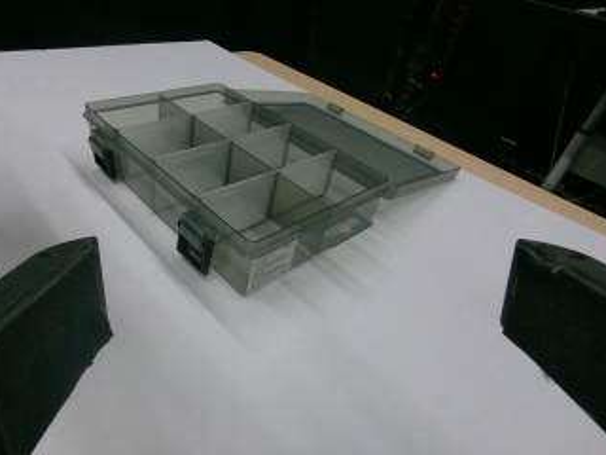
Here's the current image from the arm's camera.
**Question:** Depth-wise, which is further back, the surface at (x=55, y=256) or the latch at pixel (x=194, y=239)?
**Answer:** latch at pixel (x=194, y=239)

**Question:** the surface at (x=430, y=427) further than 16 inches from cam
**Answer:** no

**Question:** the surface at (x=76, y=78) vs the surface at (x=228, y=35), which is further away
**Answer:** surface at (x=228, y=35)

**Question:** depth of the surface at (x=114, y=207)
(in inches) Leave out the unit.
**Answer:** 10.7

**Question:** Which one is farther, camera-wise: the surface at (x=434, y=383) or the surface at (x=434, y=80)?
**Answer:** surface at (x=434, y=80)

